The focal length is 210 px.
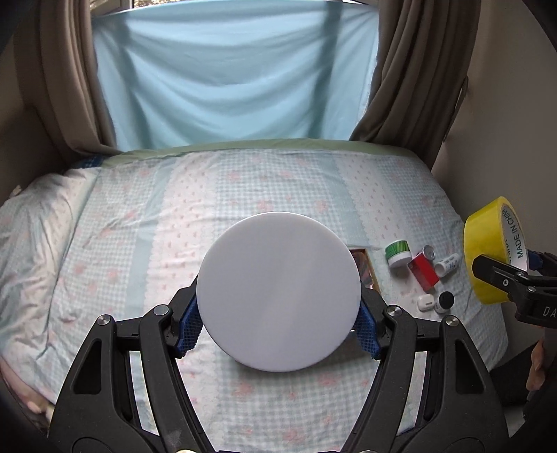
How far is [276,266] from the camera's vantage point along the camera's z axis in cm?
8.1

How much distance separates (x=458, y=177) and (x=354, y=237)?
705 millimetres

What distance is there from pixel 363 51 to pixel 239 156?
71.3 centimetres

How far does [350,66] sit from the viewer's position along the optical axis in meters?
0.740

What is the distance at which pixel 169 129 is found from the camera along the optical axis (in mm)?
870

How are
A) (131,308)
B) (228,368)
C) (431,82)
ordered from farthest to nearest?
(431,82)
(131,308)
(228,368)

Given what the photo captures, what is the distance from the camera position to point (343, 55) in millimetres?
699

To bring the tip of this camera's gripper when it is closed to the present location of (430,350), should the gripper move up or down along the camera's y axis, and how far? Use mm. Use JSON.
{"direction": "down", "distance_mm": 19}

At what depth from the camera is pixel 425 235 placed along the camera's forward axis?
0.583m

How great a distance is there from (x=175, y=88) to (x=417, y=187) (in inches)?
42.54

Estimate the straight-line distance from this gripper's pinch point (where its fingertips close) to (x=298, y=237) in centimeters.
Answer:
5.2

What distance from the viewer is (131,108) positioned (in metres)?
0.747

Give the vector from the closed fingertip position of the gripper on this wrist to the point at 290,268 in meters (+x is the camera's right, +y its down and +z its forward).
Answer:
(0.005, -0.014, -0.049)

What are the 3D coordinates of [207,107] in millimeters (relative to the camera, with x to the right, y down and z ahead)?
(-314, -474, 823)

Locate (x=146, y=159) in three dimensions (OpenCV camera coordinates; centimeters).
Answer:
(-52.0, -21.9, 70.5)

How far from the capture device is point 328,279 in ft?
0.264

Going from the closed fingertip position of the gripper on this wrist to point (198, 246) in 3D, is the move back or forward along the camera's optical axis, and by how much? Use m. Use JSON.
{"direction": "forward", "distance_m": 0.388}

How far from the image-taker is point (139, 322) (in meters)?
0.062

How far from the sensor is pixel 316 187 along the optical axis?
0.667m

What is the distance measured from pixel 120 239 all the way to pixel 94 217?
0.187 meters

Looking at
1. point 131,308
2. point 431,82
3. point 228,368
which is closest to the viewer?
point 228,368

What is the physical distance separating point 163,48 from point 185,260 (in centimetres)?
82.8

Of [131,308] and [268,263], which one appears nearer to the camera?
[268,263]

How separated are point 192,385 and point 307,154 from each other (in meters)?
0.778

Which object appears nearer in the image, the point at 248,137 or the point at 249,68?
the point at 249,68

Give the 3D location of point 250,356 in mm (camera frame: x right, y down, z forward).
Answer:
(-11, 53, 67)

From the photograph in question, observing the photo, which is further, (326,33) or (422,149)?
(422,149)
